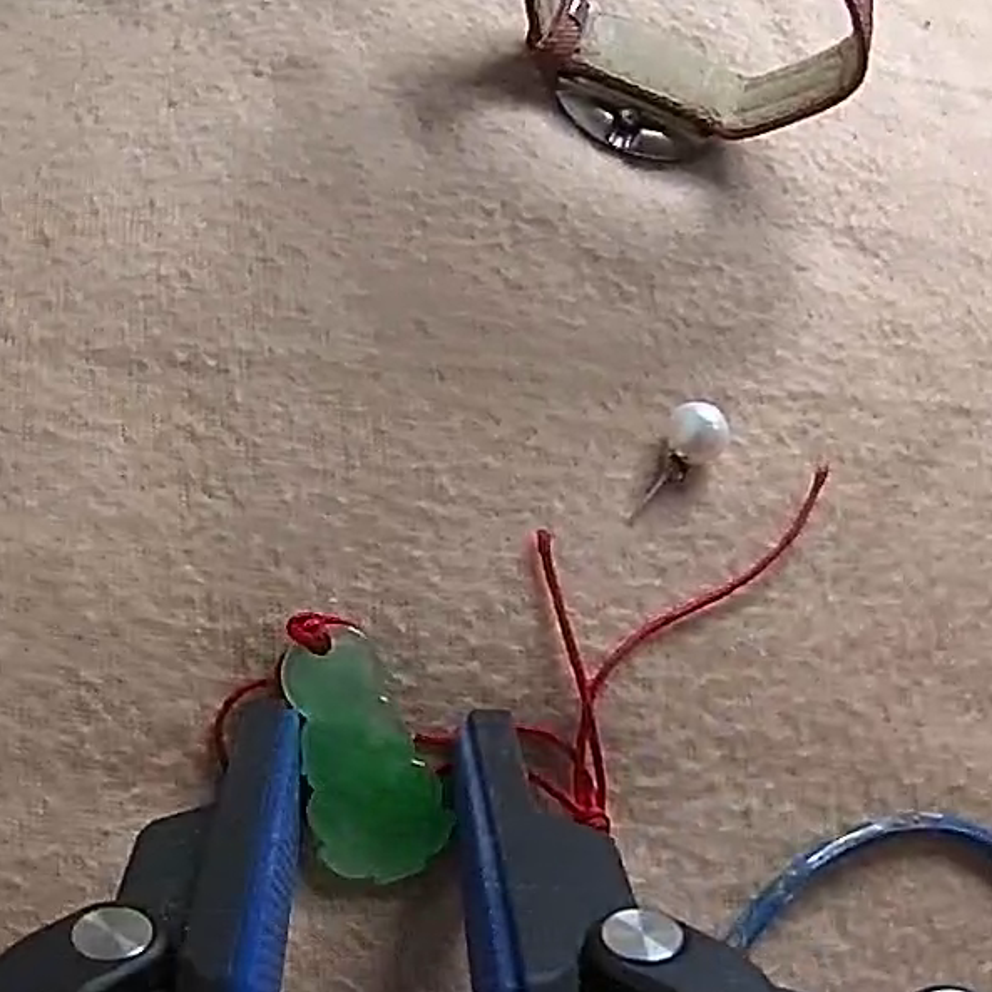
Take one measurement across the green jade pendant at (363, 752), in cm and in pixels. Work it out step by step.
True size ≈ 3.3 cm
Opposite edges: (331, 615), (394, 882)
Size in the image = √((394 − 331)² + (882 − 615)²) = 274 px
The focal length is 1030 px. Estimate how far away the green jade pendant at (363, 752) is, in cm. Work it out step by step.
Depth = focal length × true size ÷ size in the image = 1030 × 3.3 ÷ 274 = 12.4 cm
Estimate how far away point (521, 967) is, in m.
0.07
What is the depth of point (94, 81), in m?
0.15
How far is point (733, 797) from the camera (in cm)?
12.2
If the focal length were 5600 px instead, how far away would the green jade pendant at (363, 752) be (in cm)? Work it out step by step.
Depth = focal length × true size ÷ size in the image = 5600 × 3.3 ÷ 274 = 67.4 cm
